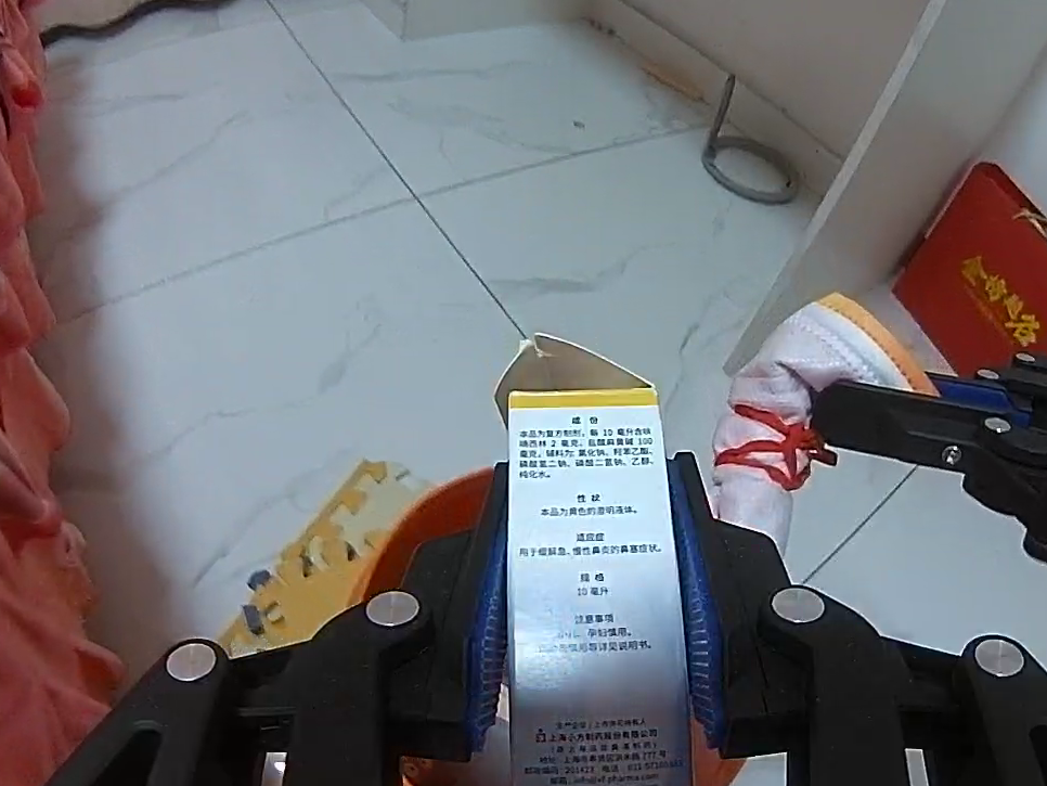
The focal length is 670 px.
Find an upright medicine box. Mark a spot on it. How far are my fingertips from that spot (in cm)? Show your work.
Where the fingertips would meet: at (587, 503), depth ≈ 13.1 cm
Upright medicine box: at (596, 591), depth ≈ 9.0 cm
Ahead = object depth − fingertip depth = 9.0 − 13.1 = -4.1 cm
Right of the fingertips ≈ 0.1 cm
Down from the fingertips ≈ 0.3 cm
Straight-line distance = √(ahead² + right² + down²) = √((-4.1)² + 0.1² + 0.3²) = 4.1 cm
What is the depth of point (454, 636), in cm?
7.7
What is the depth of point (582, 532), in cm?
9.6
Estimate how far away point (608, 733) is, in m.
0.082
